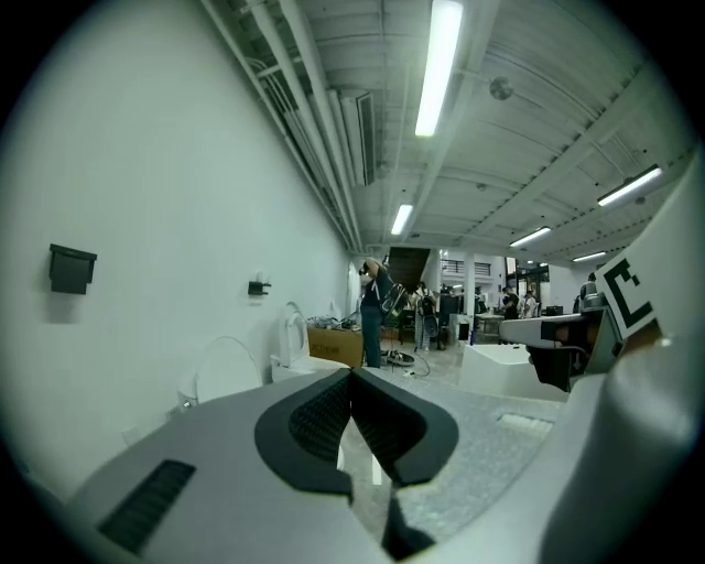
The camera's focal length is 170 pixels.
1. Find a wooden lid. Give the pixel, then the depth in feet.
no wooden lid visible
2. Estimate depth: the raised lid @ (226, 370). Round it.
2 feet
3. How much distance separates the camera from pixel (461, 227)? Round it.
12 feet
